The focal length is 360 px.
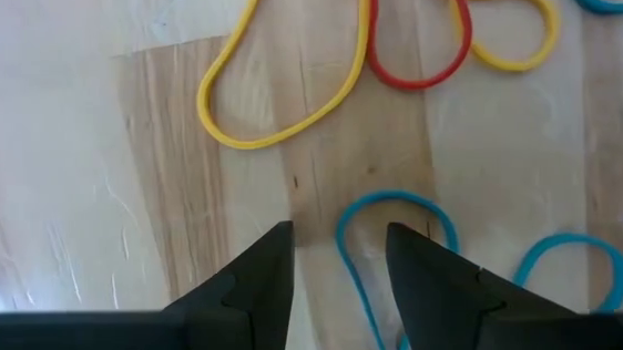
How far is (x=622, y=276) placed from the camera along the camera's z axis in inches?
4.22

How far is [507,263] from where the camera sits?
107mm

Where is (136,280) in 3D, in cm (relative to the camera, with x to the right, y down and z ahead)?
(-5.5, 3.3, 11.2)

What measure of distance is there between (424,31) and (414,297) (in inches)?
2.67

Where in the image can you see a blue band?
(396, 222)

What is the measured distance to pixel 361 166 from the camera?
103mm

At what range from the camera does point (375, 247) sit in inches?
4.23

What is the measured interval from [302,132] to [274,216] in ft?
0.09

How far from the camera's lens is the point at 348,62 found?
9.7 cm

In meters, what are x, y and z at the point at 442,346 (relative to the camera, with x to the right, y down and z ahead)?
(0.026, 0.034, 0.072)

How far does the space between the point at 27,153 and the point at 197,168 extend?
0.169ft

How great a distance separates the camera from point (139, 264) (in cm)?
11.1

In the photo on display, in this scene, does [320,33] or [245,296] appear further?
[320,33]

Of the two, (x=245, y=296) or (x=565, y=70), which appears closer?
(x=245, y=296)

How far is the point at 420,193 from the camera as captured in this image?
104mm

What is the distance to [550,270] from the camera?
0.11 meters

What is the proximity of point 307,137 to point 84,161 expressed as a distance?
6.6 centimetres
